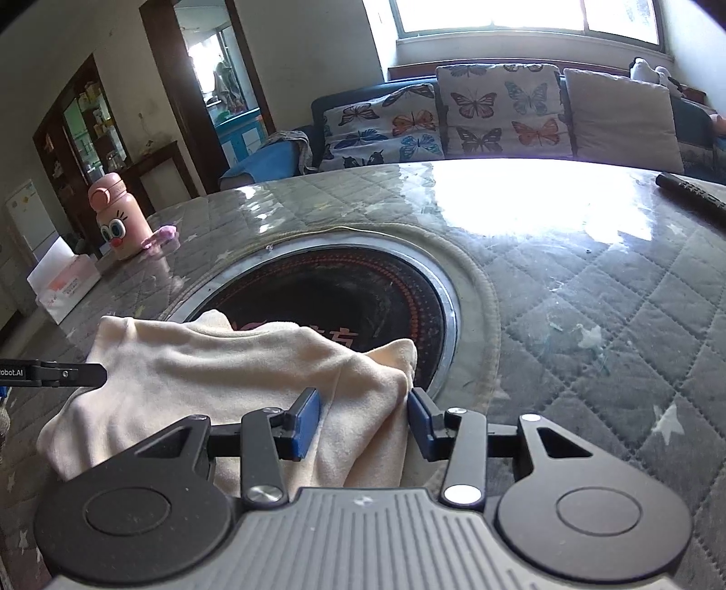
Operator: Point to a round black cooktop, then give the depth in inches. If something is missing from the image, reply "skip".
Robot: (363,295), 10 inches
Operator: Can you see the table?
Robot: yes
